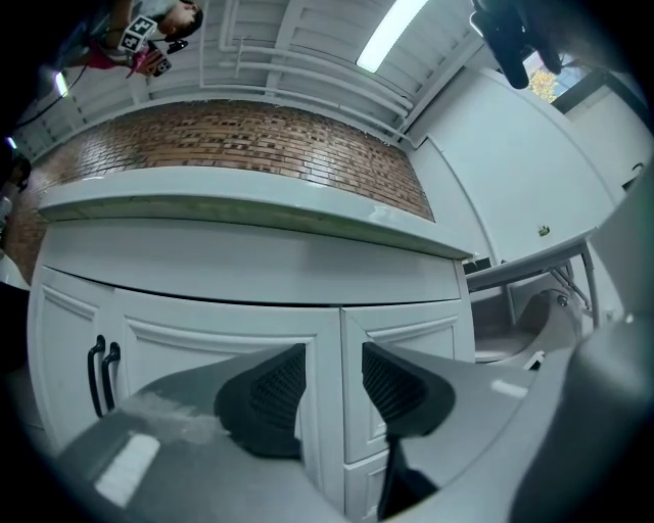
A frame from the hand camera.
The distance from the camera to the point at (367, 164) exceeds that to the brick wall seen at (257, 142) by 13 inches.
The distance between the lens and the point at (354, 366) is 6 inches.
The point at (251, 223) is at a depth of 7 inches.
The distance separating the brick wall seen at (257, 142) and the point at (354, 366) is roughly 49 inches.
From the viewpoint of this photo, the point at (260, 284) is 6 inches away.
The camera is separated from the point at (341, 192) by 7 inches.
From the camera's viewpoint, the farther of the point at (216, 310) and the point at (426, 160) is the point at (426, 160).
